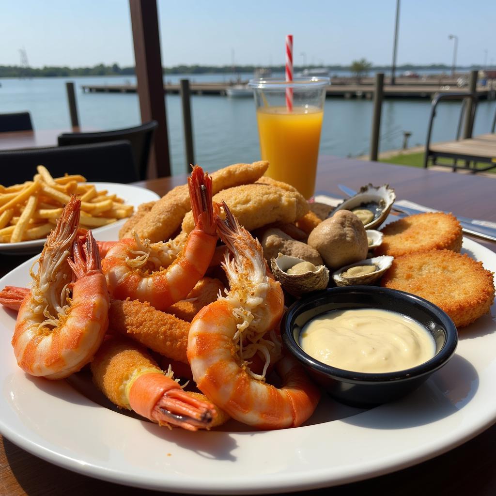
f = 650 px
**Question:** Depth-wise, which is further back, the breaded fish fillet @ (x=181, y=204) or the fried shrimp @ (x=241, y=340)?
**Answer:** The breaded fish fillet.

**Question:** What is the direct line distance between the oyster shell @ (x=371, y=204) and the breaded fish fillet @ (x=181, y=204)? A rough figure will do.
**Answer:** About 16 cm.

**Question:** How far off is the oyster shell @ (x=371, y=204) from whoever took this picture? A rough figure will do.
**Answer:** About 52 cm.

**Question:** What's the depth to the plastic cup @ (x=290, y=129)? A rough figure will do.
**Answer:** About 59 cm.

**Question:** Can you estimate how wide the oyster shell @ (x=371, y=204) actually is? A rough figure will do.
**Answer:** About 3 cm.

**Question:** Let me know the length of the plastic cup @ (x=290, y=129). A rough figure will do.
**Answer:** About 11 cm.

